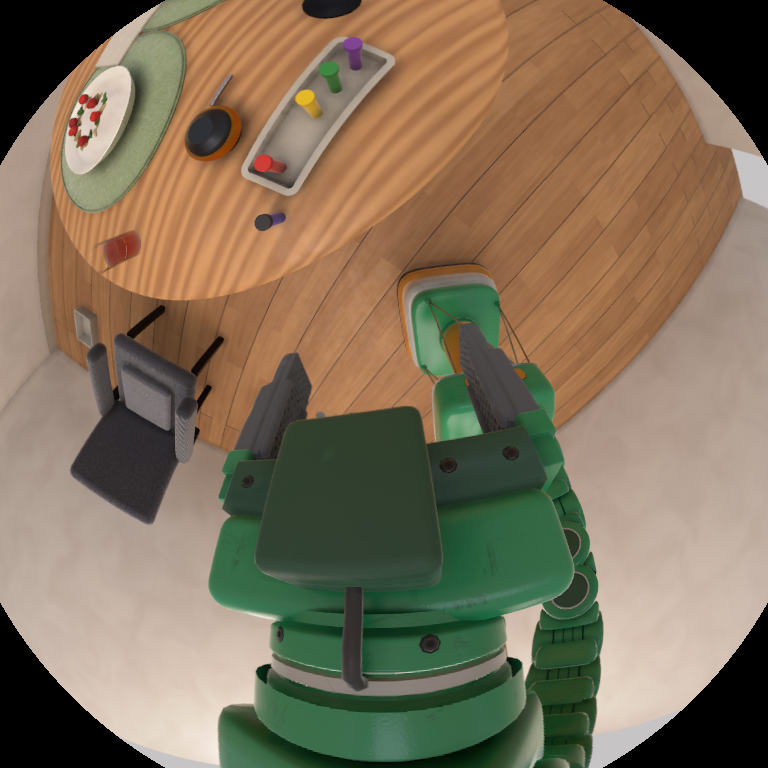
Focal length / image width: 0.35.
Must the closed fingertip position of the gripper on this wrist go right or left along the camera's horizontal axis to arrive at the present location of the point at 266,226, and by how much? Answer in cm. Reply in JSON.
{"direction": "left", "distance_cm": 17.9}

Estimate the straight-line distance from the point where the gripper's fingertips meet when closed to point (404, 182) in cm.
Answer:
39.9

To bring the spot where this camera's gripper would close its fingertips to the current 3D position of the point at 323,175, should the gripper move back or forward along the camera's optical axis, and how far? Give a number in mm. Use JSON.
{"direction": "forward", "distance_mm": 198}

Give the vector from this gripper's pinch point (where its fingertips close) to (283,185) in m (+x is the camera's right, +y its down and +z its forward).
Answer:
(-0.171, -0.326, 0.190)

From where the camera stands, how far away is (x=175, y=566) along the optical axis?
1.136 metres

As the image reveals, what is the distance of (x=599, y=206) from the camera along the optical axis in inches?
34.66

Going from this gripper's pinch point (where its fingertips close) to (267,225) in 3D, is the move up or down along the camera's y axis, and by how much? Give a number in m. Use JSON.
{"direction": "up", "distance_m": 0.228}

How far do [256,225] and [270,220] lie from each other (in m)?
0.025

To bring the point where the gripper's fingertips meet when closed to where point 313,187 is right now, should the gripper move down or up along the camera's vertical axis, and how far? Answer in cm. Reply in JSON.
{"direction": "up", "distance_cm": 32.9}

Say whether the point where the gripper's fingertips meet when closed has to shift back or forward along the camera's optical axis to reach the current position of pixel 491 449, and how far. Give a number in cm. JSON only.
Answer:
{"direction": "back", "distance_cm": 9.0}

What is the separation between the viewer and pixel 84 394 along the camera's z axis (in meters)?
1.277

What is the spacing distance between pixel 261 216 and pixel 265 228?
2.1 cm

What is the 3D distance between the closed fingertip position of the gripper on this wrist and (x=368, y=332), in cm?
126.3

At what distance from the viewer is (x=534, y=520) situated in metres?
0.049

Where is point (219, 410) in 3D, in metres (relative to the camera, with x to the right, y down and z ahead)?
(-1.228, 0.198, 1.722)

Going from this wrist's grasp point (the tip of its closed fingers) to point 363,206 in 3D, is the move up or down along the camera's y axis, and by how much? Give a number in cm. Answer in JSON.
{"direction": "up", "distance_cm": 29.8}

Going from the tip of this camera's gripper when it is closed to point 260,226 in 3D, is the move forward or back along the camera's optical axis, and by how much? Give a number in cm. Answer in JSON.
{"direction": "forward", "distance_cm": 17.4}

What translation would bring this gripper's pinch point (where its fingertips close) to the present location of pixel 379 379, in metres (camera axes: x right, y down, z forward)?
(-0.025, -0.011, 1.438)

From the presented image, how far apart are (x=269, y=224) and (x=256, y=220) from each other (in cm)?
2.4

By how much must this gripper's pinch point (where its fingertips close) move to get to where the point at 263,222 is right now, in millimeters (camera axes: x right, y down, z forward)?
(-183, -232, 171)
